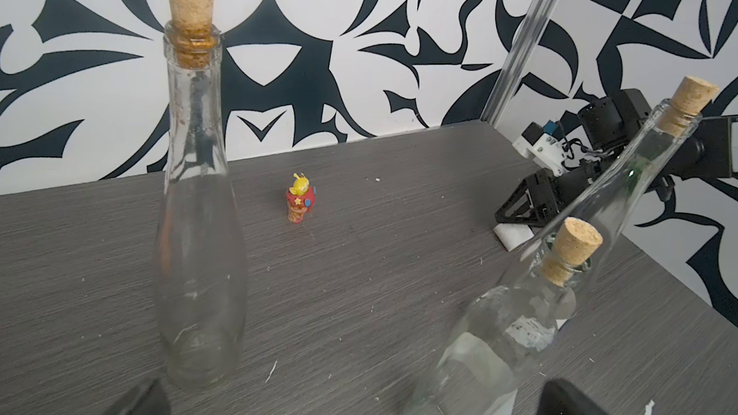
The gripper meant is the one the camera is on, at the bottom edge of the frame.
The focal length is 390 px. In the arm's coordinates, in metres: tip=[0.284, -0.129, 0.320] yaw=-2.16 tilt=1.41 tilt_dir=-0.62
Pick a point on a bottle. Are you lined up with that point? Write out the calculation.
Bottle: at (201, 255)
Spot straight below the gripper: below the image
Error right in the image ≈ -0.081 m
Error up in the image ≈ 0.146 m
Image right, in the arm's axes = (cos(yaw), sin(yaw)) = (cos(-2.16), sin(-2.16)) = (-0.556, -0.831)
Image up, in the arm's axes = (-sin(yaw), cos(yaw)) = (0.831, -0.556)
Move = error right * image right + error up * image up = -0.081 * (-0.556, -0.831) + 0.146 * (0.831, -0.556) = (0.166, -0.014) m
New position = tip + move = (0.284, -0.129) + (0.166, -0.014) = (0.450, -0.143) m
Distance to move = sqrt(0.166^2 + (-0.014)^2) = 0.167 m
Lined up (within 0.02 m)? 0.167 >= 0.02, so no
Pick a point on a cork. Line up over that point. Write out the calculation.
Cork: at (697, 90)
Spot straight below the gripper: below the image
Error right in the image ≈ 0.240 m
Error up in the image ≈ 0.205 m
Image right, in the arm's axes = (cos(yaw), sin(yaw)) = (cos(-2.16), sin(-2.16)) = (-0.556, -0.831)
Image up, in the arm's axes = (-sin(yaw), cos(yaw)) = (0.831, -0.556)
Move = error right * image right + error up * image up = 0.240 * (-0.556, -0.831) + 0.205 * (0.831, -0.556) = (0.037, -0.313) m
New position = tip + move = (0.284, -0.129) + (0.037, -0.313) = (0.321, -0.442) m
Distance to move = sqrt(0.037^2 + (-0.313)^2) = 0.315 m
Lined up before the move (within 0.02 m)? 0.315 >= 0.02, so no
